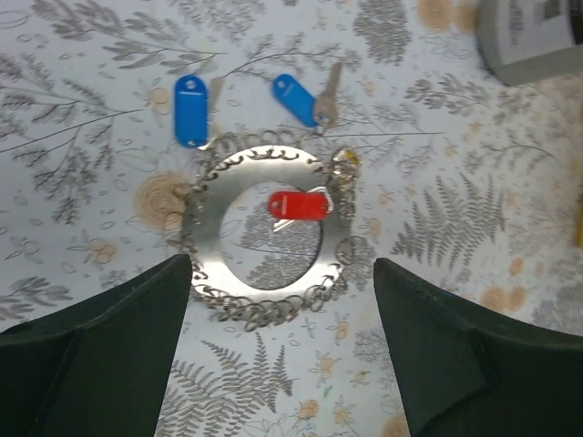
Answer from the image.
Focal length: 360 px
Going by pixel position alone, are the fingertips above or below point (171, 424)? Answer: above
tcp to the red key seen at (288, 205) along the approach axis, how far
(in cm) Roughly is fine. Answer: 11 centimetres
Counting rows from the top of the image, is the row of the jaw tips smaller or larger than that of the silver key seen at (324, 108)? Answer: larger
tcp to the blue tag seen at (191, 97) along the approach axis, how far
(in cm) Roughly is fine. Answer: 14 centimetres
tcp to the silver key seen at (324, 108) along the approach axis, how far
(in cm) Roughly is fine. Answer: 17 centimetres
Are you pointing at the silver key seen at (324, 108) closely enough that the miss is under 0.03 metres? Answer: no
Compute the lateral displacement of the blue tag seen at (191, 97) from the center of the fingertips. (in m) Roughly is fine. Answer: 0.06 metres left
